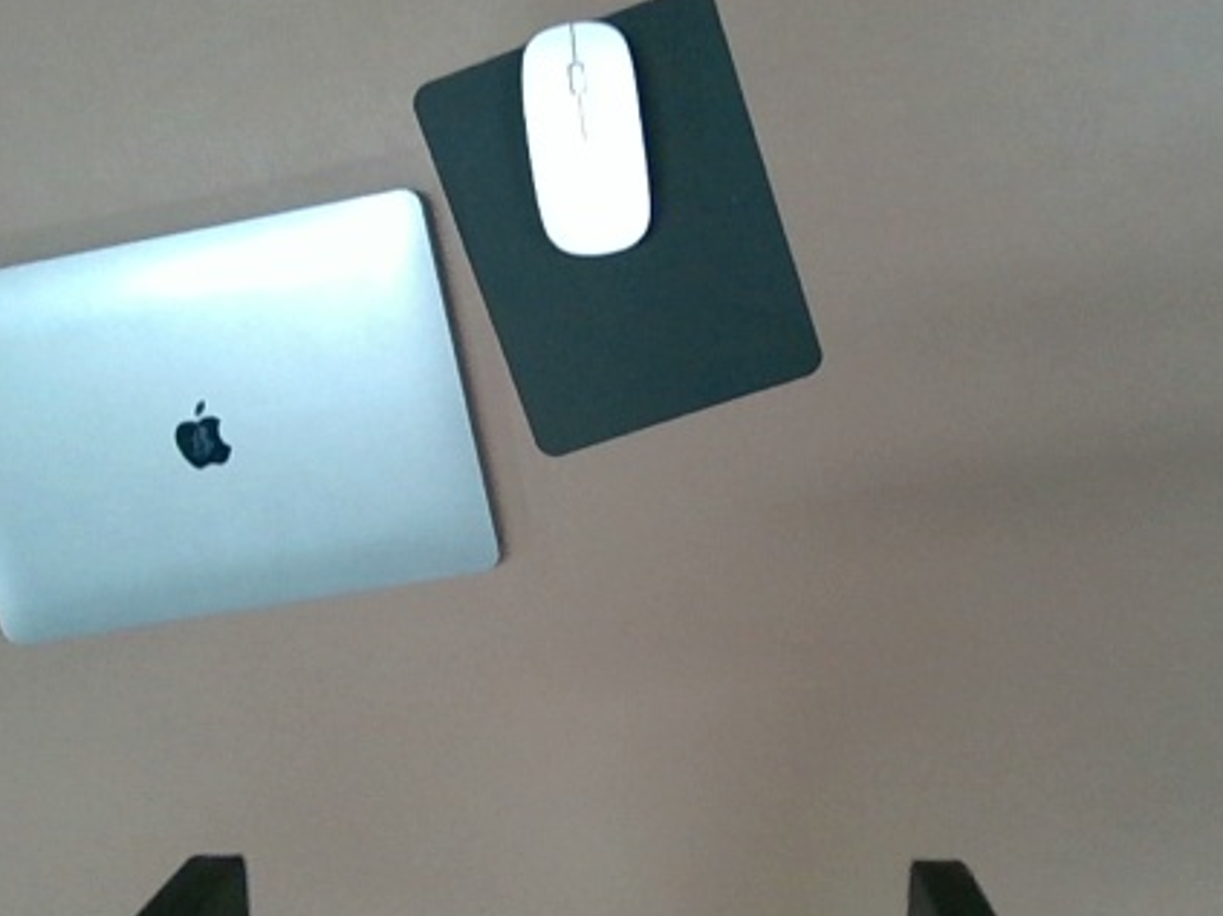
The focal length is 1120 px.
**Question:** If you walked around to the far side and faced the camera, would the white mouse be on your right or left relative to the laptop?
**Answer:** left

**Question:** If the camera were level and pointing due south, would the laptop be toward the west or east?
**Answer:** east

**Question:** Treating the image as a 2D array with row 0 at the bottom, is the laptop in a higher-numbered row than the white mouse?
**Answer:** no

**Question:** If a gripper is opened to exactly fit the white mouse and then used on the laptop, would the opening be too narrow or too wide?
**Answer:** too narrow

**Question:** Scanned at equal distance, which of the laptop or the white mouse would fill more pixels of a time-of-flight sensor's image?
**Answer:** the laptop

**Question:** Suppose the image is mirrored top-to-bottom; is the laptop then positioned lower in it than the white mouse?
**Answer:** no

